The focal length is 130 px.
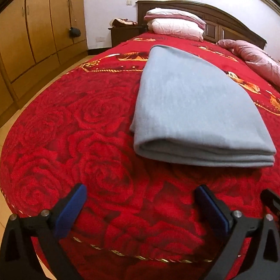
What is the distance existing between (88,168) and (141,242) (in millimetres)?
75

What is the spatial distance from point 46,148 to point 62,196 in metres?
0.059

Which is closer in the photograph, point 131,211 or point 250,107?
point 131,211

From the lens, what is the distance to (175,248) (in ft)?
0.221

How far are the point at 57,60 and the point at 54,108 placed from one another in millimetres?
1786

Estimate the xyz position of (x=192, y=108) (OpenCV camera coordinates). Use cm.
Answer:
(4.5, -2.8, 10.7)

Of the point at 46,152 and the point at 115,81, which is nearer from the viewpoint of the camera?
the point at 46,152

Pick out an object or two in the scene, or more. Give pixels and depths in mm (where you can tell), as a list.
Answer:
- grey-blue pants [192,107]: 107 mm
- red rose bedspread [103,133]: 127 mm
- headboard [232,23]

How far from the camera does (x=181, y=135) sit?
0.251ft

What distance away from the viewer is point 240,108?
114mm

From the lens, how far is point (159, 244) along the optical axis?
0.070 meters

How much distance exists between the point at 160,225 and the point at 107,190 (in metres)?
0.050

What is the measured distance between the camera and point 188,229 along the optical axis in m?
0.077

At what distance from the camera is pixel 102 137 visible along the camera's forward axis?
125mm

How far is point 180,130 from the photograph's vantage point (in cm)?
7.8

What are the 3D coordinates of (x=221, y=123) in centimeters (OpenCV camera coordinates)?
(7.1, -1.5, 9.9)

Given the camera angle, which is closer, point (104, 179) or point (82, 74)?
point (104, 179)

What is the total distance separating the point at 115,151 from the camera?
11.7 cm
